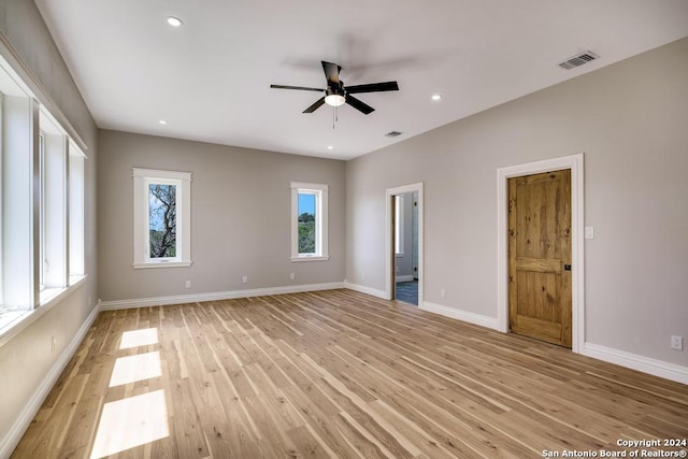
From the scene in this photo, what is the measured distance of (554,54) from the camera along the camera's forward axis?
3137mm

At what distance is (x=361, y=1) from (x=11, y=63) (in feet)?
7.30

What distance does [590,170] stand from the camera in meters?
3.52

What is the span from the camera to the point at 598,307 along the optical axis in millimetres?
3453

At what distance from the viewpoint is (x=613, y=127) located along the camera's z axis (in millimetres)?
3354

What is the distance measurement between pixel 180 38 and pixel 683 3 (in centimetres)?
395

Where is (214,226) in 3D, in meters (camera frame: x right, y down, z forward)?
(-2.46, -0.06, 6.35)

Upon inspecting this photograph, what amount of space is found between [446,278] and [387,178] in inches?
91.4

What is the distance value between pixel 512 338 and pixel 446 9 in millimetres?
3629

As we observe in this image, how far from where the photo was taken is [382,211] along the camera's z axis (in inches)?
263

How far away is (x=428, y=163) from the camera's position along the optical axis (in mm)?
5570

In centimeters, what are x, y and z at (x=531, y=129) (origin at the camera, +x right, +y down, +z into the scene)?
(228, -121, 405)

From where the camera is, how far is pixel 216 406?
8.16ft

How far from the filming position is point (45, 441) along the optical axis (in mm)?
2072

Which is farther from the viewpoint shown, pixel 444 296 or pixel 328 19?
pixel 444 296

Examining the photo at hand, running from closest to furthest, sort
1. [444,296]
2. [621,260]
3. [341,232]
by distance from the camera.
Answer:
[621,260] → [444,296] → [341,232]

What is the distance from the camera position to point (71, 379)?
115 inches

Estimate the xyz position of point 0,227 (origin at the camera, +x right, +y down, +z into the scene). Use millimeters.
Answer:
(-2300, -14, 2236)

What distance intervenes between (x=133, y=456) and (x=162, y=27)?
3.11 metres

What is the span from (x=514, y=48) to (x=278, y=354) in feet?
12.4

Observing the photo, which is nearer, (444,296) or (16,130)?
(16,130)

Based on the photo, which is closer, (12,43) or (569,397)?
(12,43)

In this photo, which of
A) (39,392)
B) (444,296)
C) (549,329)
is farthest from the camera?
(444,296)
